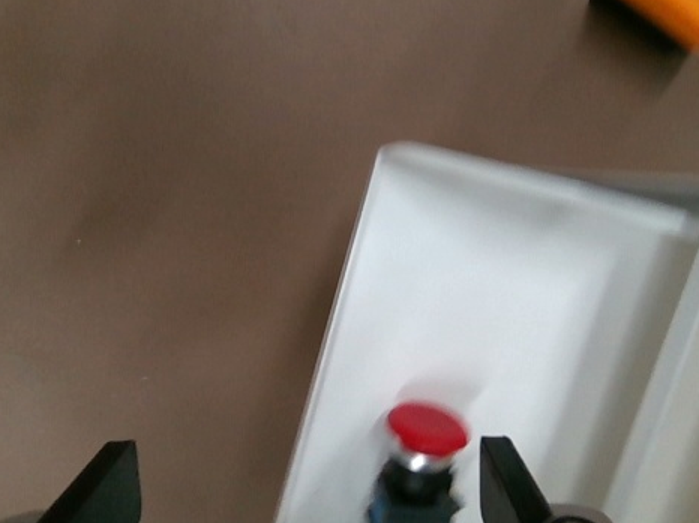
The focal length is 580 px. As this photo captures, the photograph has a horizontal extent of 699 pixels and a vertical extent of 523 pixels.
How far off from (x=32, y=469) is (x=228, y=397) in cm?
15.3

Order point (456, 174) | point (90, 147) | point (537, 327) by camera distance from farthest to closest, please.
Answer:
point (90, 147) > point (537, 327) > point (456, 174)

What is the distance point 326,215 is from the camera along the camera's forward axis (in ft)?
1.357

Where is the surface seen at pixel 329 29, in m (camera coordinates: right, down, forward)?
(-0.014, -0.157, 0.385)

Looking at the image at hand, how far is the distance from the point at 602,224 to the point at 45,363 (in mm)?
374

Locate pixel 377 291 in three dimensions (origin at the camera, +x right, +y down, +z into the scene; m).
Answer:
(0.013, 0.013, 0.266)

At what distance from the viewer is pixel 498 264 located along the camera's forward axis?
0.276m

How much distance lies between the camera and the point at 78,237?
396mm

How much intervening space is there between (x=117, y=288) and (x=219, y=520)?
7.78 inches

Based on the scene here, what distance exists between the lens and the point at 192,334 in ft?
1.380

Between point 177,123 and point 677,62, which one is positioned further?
point 677,62

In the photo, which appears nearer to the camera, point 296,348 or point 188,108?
point 188,108

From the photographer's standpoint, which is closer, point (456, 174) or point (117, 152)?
point (456, 174)

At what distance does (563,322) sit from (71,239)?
31.9 centimetres

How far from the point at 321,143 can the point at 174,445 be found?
0.817ft

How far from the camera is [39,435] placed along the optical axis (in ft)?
1.391

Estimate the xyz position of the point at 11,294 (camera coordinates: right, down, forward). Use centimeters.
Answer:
(-23.4, 2.3, 40.0)

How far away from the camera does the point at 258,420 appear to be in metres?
0.441

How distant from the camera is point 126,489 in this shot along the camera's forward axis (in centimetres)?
14.3

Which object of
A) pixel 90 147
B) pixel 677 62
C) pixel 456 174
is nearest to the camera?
pixel 456 174

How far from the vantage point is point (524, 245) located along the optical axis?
27.5cm

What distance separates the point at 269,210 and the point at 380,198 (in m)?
0.167

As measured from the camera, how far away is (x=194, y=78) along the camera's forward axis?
1.251 feet
